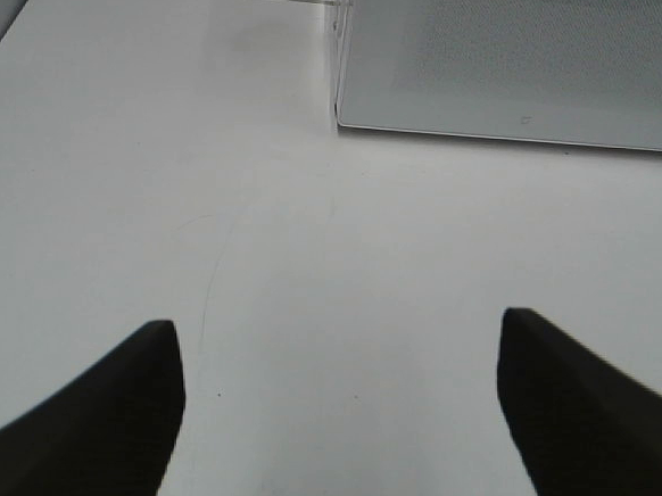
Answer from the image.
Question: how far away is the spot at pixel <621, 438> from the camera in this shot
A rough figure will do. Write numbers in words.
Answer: seventy-five millimetres

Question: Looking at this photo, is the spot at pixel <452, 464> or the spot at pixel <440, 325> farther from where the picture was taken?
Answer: the spot at pixel <440, 325>

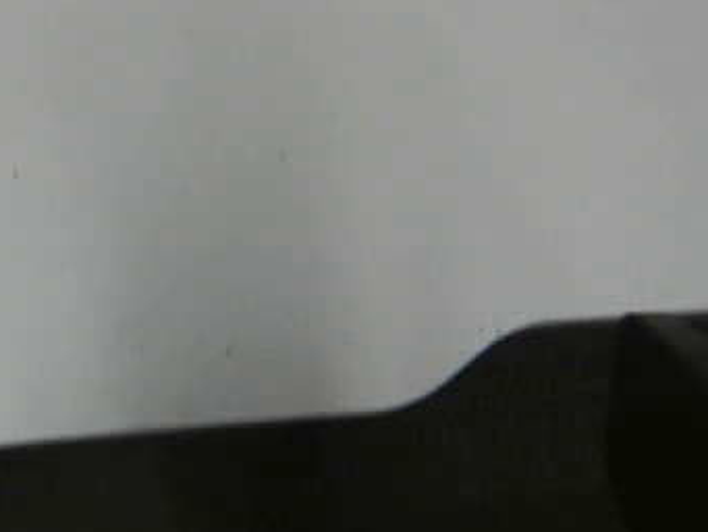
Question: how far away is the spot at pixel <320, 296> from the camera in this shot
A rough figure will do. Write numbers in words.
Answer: three hundred twenty-seven millimetres

